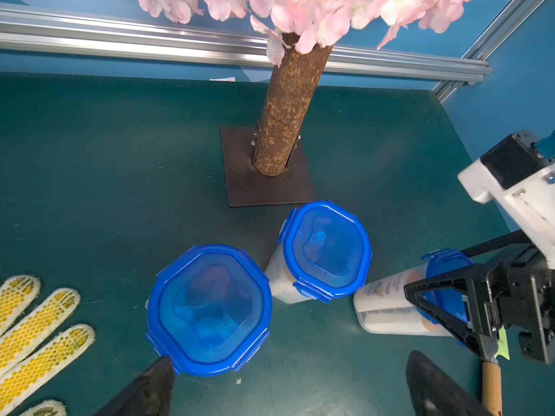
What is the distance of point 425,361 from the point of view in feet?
0.256

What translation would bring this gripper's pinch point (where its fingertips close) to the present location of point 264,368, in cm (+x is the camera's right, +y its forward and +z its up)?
(-2.0, 18.9, -13.0)

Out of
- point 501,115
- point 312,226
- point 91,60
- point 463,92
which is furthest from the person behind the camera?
point 463,92

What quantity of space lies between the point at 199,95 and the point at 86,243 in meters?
0.271

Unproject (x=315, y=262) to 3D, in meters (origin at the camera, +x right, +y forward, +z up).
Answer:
(0.033, 0.197, -0.045)

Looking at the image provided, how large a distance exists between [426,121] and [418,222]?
26.6 cm

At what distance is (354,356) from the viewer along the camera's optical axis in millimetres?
309

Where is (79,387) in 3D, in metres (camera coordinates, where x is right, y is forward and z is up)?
(-0.203, 0.236, -0.173)

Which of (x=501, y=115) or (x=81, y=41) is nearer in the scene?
(x=81, y=41)

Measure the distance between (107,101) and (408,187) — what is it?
0.533 meters

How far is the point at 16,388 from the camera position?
0.727 feet

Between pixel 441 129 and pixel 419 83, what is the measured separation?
11.9 cm

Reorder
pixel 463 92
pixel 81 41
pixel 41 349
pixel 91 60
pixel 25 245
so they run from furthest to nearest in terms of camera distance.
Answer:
pixel 463 92
pixel 91 60
pixel 81 41
pixel 25 245
pixel 41 349

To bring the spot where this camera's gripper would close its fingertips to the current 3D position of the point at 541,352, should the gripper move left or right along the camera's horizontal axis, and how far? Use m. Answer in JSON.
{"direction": "right", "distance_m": 0.173}

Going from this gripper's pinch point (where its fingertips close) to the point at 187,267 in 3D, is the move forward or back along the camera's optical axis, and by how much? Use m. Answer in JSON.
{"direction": "forward", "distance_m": 0.084}

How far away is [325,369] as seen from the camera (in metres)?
0.294

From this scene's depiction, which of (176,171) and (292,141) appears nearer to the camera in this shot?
(292,141)

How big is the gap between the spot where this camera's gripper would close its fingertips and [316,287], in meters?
0.100

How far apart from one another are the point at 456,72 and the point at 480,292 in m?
0.546

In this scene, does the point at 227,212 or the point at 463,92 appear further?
the point at 463,92

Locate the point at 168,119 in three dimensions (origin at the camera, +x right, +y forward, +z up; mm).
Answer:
(-171, 387, 128)

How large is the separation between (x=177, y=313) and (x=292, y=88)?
0.729 feet

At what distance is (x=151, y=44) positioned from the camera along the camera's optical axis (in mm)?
342

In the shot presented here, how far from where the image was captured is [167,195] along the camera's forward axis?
33.7cm

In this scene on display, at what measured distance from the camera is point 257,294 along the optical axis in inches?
6.99

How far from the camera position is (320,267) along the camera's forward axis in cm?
19.6

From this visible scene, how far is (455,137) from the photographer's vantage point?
22.11 inches
